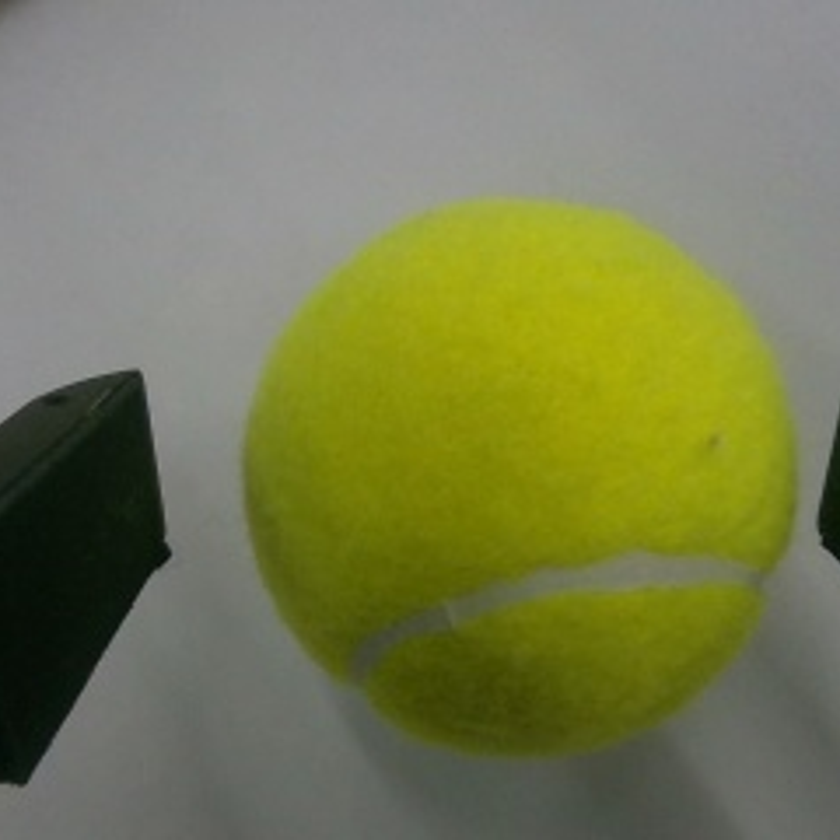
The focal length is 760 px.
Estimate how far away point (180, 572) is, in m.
0.133
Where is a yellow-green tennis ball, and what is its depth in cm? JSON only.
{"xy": [516, 460], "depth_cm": 6.8}
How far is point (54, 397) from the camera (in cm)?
8.9
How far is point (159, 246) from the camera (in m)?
0.148
